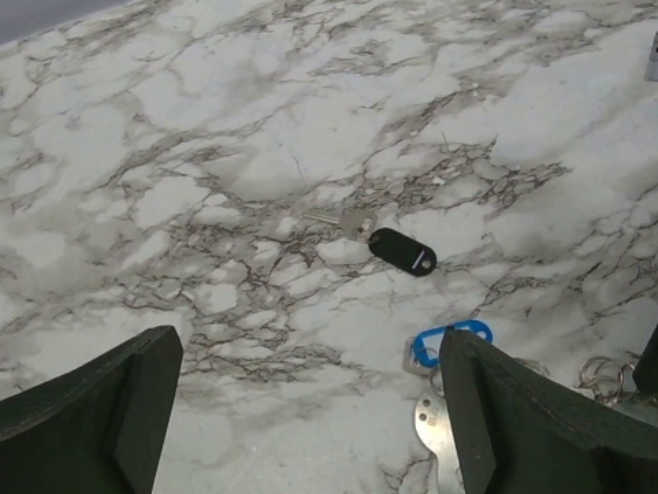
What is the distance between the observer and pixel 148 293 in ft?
1.219

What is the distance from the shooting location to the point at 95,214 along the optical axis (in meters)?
0.413

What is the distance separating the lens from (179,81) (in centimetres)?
47.2

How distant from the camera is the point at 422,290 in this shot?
1.128 feet

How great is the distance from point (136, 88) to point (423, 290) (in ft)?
1.027

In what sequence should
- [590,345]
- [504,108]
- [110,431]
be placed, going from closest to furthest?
[110,431] → [590,345] → [504,108]

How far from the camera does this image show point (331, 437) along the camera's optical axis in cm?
30.6

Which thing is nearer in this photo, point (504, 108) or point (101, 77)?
point (504, 108)

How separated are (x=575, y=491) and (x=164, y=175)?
39.8 centimetres

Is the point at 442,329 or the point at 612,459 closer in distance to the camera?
the point at 612,459

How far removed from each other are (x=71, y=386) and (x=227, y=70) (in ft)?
1.355

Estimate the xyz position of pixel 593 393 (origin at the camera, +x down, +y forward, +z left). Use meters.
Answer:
(0.083, 0.295, -0.149)

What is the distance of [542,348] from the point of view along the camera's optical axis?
0.314m

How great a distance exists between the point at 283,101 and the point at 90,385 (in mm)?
371

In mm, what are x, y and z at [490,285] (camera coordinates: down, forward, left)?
(24, 339, -103)

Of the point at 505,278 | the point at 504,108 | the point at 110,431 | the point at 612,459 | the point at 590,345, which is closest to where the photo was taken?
the point at 612,459

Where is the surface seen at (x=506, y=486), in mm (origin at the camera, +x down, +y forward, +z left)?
(44, 97, -33)

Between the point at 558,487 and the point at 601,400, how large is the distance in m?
0.254

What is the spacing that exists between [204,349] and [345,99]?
22.5 centimetres

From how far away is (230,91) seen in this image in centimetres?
45.7

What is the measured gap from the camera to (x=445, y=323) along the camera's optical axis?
0.330 meters

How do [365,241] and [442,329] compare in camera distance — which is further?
[365,241]

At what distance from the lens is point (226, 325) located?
35.1cm
